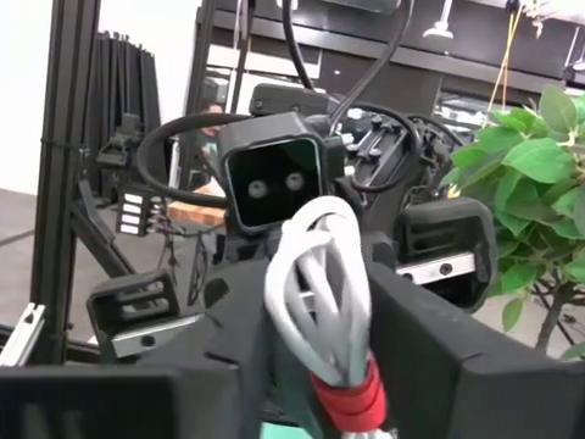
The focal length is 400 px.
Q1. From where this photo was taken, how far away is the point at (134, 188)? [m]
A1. It's about 1.571 m away.

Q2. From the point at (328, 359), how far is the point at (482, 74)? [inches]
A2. I'd say 180.1 in.

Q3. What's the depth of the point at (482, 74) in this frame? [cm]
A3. About 397.3 cm from the camera.

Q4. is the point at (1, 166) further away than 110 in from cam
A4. Yep

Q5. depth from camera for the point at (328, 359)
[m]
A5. That's 0.093 m.

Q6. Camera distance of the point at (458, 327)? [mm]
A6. About 68 mm from the camera.

